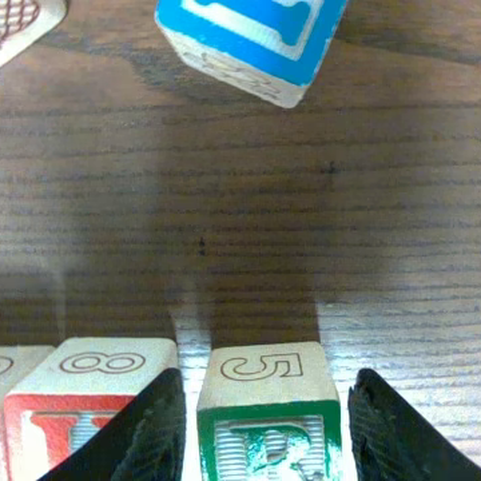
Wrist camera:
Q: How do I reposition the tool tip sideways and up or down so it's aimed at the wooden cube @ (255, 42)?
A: Before approaching the wooden cube @ (255, 42), the arm must first move 0 millimeters left and 70 millimeters up.
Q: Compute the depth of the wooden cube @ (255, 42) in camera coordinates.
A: The z-distance from the camera to the wooden cube @ (255, 42) is 76 millimeters.
